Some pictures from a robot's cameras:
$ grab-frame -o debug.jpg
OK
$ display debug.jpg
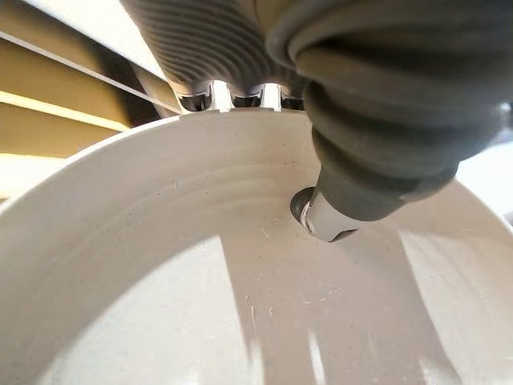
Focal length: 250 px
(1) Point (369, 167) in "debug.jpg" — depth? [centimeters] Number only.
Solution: 6.4
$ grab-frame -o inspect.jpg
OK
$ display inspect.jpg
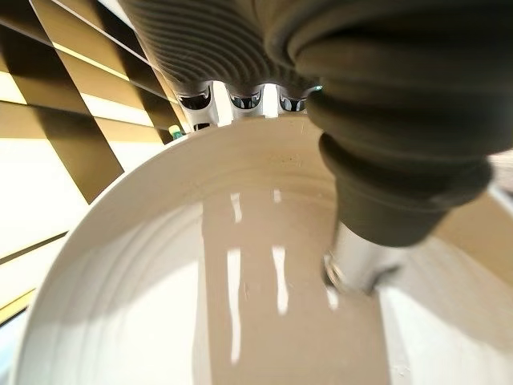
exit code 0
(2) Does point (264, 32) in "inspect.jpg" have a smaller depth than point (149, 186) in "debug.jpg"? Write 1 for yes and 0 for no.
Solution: 1
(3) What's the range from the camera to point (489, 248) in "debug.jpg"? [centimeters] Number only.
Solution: 11.0
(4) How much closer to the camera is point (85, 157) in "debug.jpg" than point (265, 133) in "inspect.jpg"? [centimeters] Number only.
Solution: 2.3
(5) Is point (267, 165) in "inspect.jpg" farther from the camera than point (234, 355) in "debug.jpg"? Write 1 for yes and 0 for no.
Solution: 1
